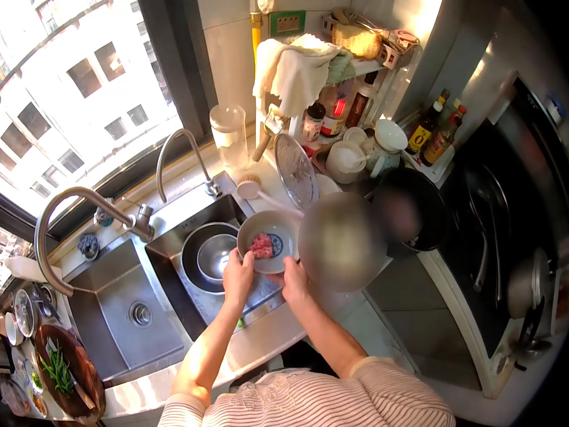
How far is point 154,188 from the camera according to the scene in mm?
567

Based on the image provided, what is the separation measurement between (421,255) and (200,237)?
0.71 meters

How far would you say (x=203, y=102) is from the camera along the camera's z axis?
484 mm

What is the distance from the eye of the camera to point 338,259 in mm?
523

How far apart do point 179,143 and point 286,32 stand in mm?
456

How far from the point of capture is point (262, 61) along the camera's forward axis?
1.163 feet

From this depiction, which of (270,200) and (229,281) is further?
(270,200)

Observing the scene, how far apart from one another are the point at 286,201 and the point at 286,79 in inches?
13.34

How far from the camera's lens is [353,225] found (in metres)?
0.56

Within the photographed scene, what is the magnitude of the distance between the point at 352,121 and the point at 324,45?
1.240 feet

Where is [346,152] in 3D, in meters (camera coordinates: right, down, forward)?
(0.187, -0.176, 0.614)

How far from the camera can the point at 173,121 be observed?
2.409 ft

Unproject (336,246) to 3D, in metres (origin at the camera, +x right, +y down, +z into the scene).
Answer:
(0.130, 0.082, 0.535)

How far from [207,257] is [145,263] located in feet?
0.69

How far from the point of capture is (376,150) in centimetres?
57.7

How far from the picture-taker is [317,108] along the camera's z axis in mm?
574

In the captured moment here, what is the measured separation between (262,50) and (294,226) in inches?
15.87

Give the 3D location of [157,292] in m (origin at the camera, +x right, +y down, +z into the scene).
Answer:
(-0.326, 0.213, 0.481)

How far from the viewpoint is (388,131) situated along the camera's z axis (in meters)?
0.55
